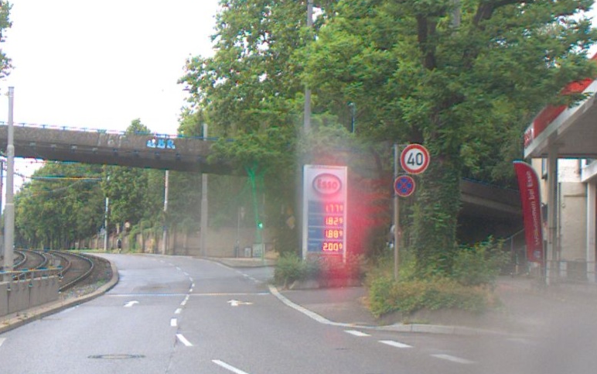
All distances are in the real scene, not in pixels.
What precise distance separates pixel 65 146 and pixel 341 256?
15847 mm

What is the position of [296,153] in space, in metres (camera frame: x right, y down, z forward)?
(-0.11, -1.32, 52.43)

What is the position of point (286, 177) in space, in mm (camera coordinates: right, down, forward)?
(-515, -362, 52838)

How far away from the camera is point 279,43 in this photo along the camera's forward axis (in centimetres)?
6330

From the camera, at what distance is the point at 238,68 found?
62.4 meters

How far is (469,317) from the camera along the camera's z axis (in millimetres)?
23495

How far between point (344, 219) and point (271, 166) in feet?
13.3

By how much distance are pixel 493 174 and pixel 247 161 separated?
16747 millimetres

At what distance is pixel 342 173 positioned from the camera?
51.6m

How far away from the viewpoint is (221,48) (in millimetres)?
64596

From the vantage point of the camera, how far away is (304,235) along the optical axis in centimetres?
5231

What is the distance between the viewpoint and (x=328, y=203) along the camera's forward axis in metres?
51.3

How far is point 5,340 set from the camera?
22.0 m

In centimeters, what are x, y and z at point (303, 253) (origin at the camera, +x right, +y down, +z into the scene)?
(21, 263, 5231)

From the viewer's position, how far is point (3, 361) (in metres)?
17.5

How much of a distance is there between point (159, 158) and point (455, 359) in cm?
4280
